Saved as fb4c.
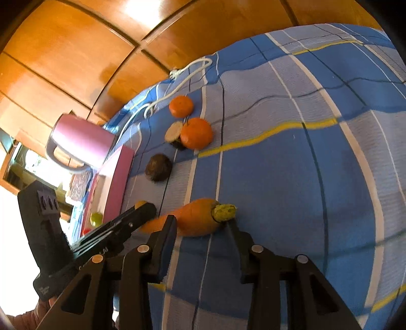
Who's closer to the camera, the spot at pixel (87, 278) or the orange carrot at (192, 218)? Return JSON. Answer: {"answer": "spot at pixel (87, 278)"}
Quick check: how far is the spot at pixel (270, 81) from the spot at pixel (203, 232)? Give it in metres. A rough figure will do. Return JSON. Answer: {"answer_m": 0.19}
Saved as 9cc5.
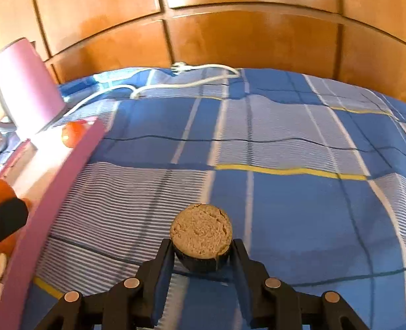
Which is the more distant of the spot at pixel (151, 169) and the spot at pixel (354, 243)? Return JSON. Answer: {"answer": "spot at pixel (151, 169)"}
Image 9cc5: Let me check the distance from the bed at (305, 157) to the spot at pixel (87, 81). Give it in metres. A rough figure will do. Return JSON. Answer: {"answer_m": 0.53}
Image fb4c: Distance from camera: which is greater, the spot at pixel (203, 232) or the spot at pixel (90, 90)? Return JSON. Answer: {"answer": "spot at pixel (90, 90)"}
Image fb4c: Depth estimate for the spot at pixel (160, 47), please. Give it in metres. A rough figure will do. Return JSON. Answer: {"answer_m": 0.30}
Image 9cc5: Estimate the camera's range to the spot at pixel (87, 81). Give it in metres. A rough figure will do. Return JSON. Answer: {"answer_m": 0.45}
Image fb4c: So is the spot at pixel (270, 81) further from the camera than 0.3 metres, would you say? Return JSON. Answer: {"answer": false}
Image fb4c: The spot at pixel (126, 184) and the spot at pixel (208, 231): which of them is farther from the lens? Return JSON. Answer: {"answer": "spot at pixel (126, 184)"}
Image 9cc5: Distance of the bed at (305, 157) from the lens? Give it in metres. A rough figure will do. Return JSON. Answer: {"answer_m": 0.19}
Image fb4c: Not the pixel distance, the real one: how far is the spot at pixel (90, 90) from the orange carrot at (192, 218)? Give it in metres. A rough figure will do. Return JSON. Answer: {"answer_m": 0.62}
